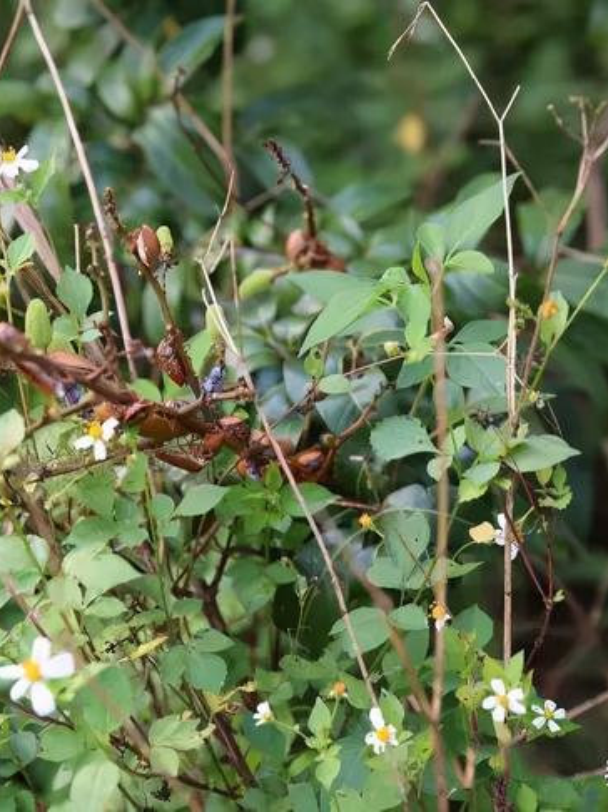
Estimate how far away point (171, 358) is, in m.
0.850
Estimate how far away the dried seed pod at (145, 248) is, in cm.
84.5
